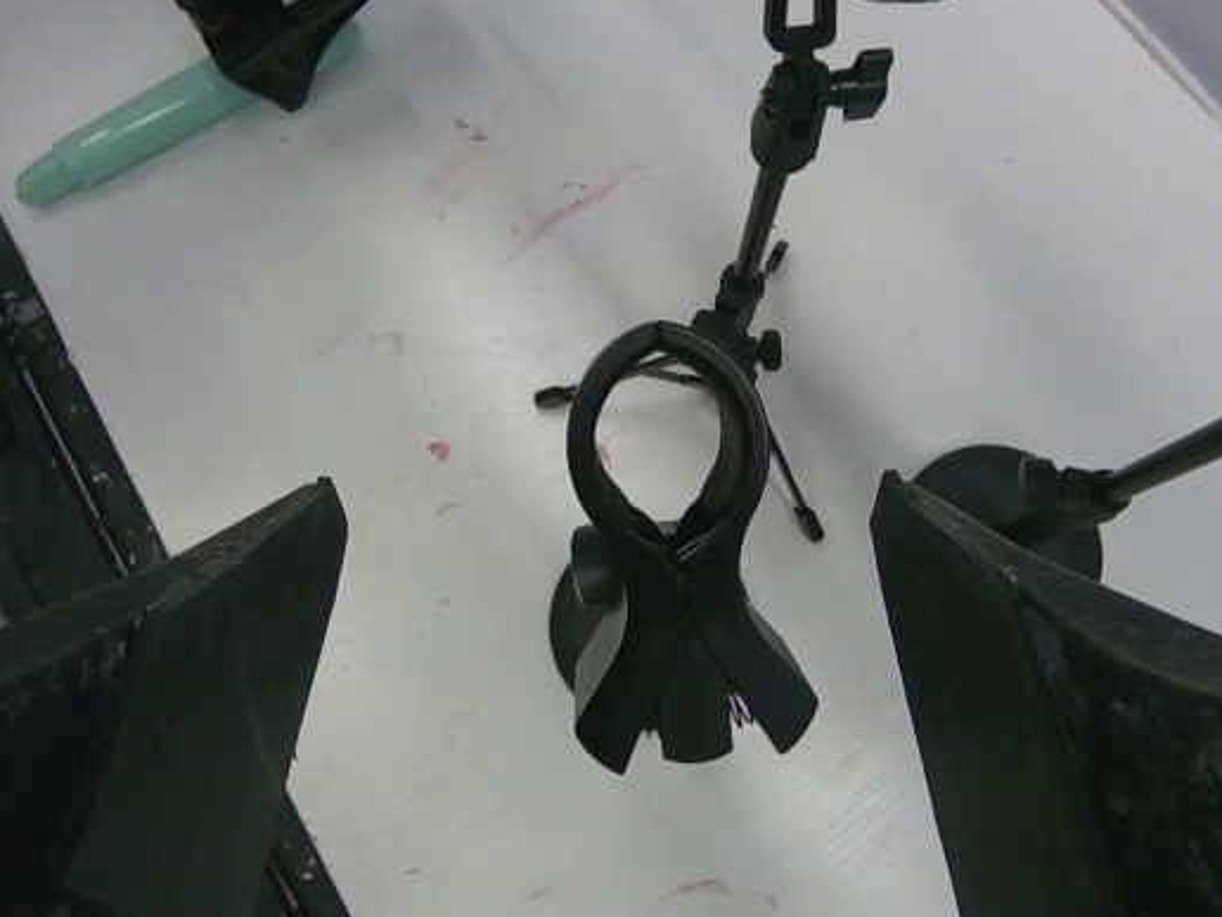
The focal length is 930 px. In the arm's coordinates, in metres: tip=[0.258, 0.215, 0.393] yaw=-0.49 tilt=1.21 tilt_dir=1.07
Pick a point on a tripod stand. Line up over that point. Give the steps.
Tripod stand: pixel (799, 91)
Spot straight below the gripper: (611, 555)
Error right in the picture ≈ 0.053 m
Error up in the picture ≈ 0.134 m
Picture right, in the arm's axes = (cos(yaw), sin(yaw)) = (cos(-0.49), sin(-0.49)) = (0.882, -0.471)
Picture up, in the arm's axes = (-sin(yaw), cos(yaw)) = (0.471, 0.882)
Move = error right * picture right + error up * picture up = 0.053 * (0.882, -0.471) + 0.134 * (0.471, 0.882) = (0.110, 0.093) m
Target = tip + move = (0.258, 0.215) + (0.110, 0.093) = (0.368, 0.308) m
Length of the move = sqrt(0.110^2 + 0.093^2) = 0.144 m
Lined up to begin with (within 0.02 m)? 0.144 >= 0.02, so no
